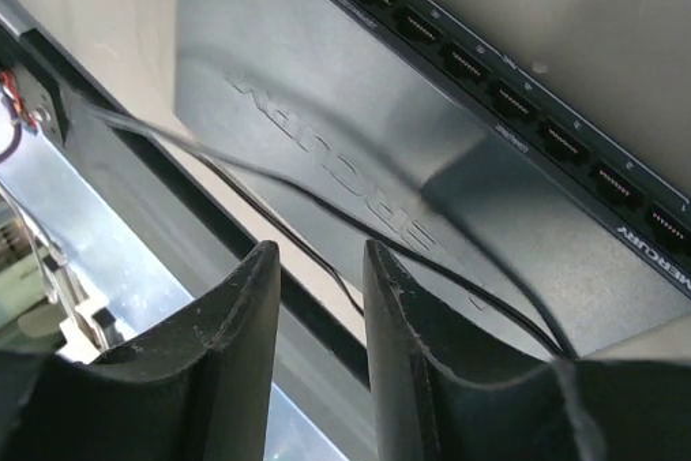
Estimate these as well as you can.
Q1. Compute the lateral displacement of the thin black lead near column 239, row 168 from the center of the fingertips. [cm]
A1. 3.2 centimetres to the left

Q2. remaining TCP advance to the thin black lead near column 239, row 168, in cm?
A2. 5.5 centimetres

